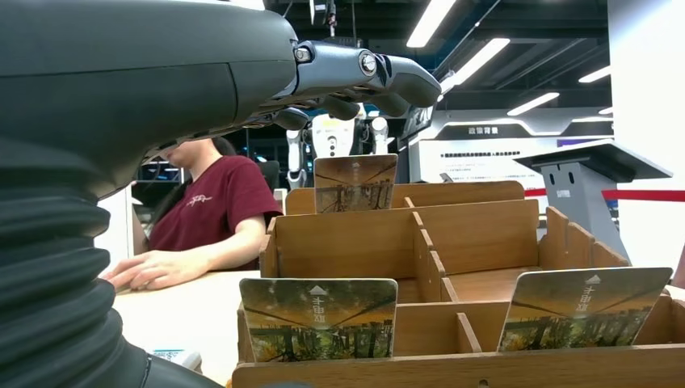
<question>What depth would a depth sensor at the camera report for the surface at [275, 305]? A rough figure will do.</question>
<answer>0.11 meters</answer>
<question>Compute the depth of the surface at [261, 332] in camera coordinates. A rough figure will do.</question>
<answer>0.12 meters</answer>
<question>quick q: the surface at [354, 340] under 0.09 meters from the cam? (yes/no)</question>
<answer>no</answer>
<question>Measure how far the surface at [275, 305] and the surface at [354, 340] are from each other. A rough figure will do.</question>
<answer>0.03 meters</answer>
